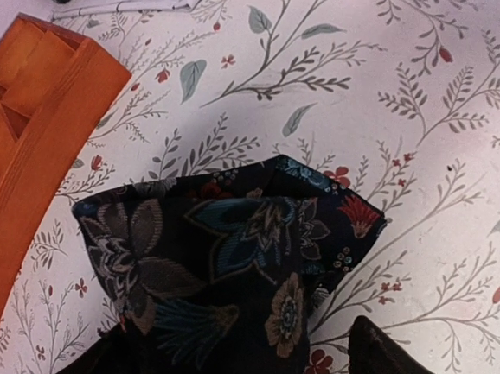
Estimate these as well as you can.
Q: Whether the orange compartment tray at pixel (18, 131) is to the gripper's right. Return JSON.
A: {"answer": false}
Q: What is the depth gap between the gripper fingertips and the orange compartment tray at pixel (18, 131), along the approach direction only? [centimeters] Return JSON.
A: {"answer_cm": 11.1}
